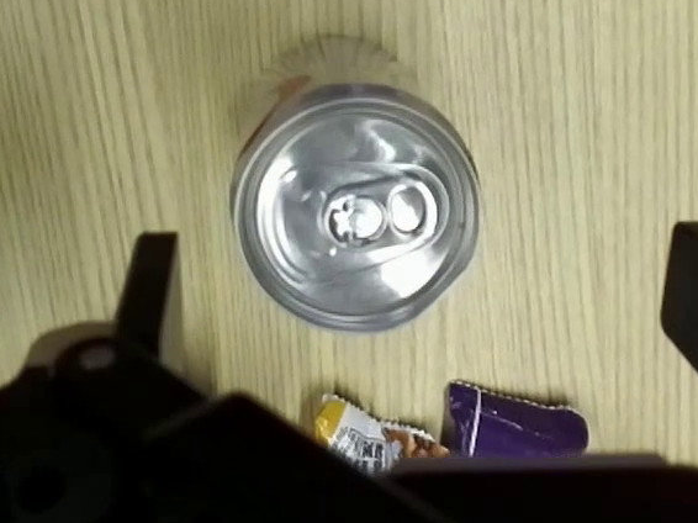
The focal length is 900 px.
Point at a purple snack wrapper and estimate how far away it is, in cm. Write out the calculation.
Position in the image: (501, 426)
Endpoints: (447, 418), (586, 423)
Size in the image = √((586 - 447)² + (423 - 418)²) = 139 px
True size ≈ 4.9 cm
Distance from the camera = focal length · true size / size in the image = 900 · 4.9 / 139 = 31.7 cm
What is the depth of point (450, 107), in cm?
29.4
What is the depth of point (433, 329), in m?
0.314
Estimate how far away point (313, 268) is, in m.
0.203
